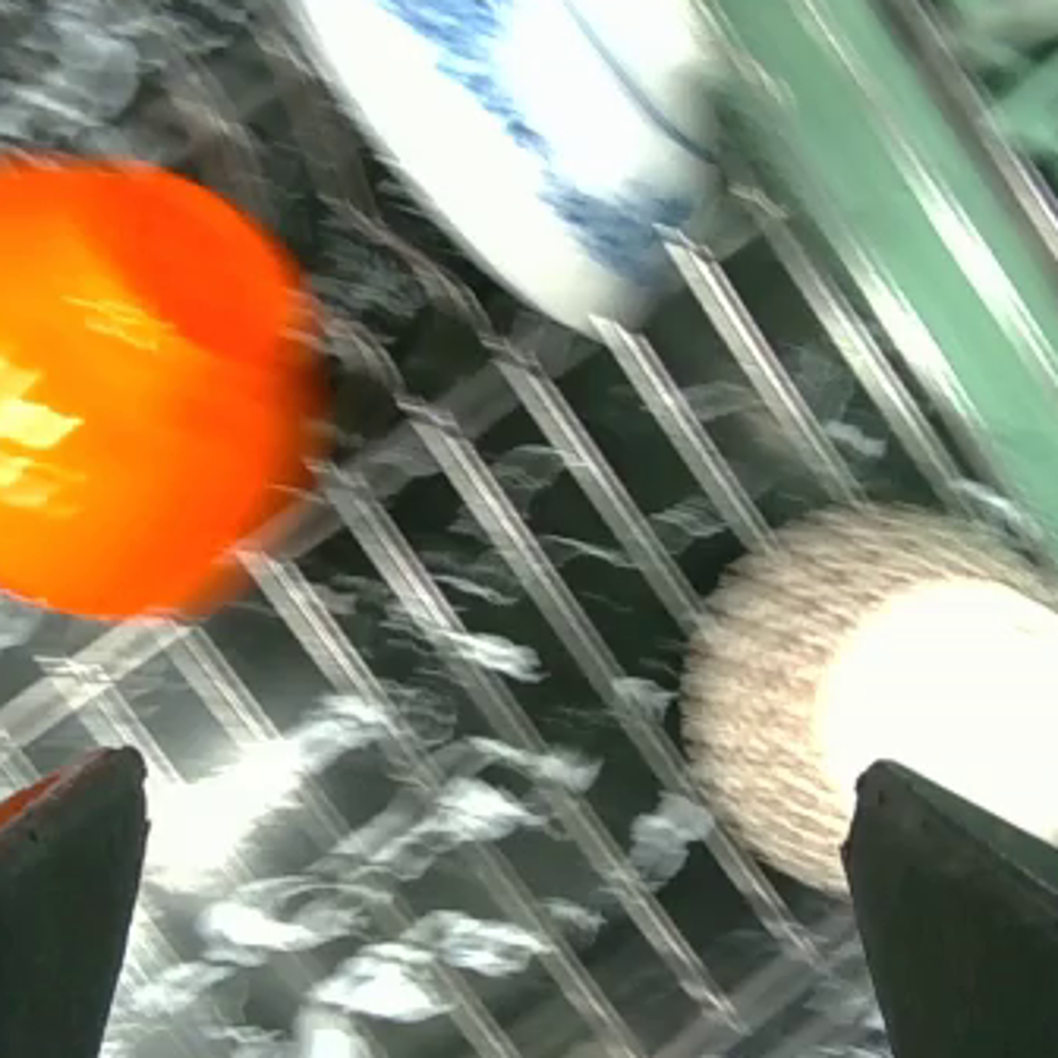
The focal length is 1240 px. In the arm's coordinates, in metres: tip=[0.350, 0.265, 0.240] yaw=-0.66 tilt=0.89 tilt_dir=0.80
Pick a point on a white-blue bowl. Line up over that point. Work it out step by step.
White-blue bowl: pixel (499, 23)
Where the gripper would land: (394, 699)
Error right in the image ≈ 0.016 m
Error up in the image ≈ 0.144 m
Image right, in the arm's axes = (cos(yaw), sin(yaw)) = (cos(-0.66), sin(-0.66)) = (0.790, -0.613)
Image up, in the arm's axes = (-sin(yaw), cos(yaw)) = (0.613, 0.790)
Move = error right × image right + error up × image up = 0.016 × (0.790, -0.613) + 0.144 × (0.613, 0.790) = (0.101, 0.104) m
New position = tip + move = (0.350, 0.265) + (0.101, 0.104) = (0.451, 0.369) m
Distance to move = √(0.101² + 0.104²) = 0.145 m
Lined up before moving (within 0.02 m)? 0.145 ≥ 0.02, so no
